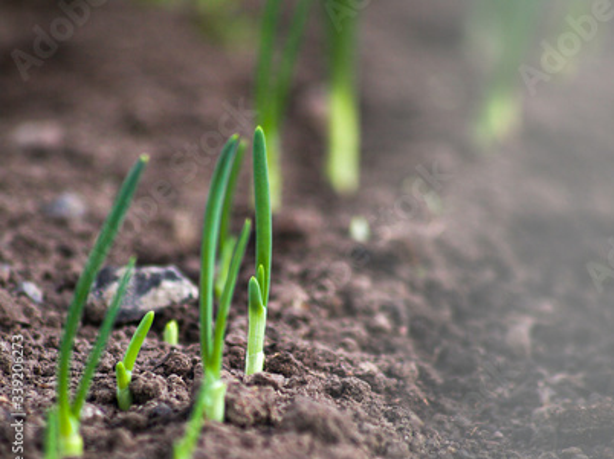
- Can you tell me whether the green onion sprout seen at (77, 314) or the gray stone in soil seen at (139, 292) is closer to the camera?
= green onion sprout
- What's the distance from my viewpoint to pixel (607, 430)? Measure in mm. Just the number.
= 382
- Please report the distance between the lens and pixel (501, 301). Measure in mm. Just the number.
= 480
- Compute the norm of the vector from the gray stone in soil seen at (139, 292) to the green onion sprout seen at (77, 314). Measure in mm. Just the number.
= 105
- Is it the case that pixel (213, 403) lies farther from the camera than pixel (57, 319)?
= no
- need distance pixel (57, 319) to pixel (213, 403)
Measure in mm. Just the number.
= 109
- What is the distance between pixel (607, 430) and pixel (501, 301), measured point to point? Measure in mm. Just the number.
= 111
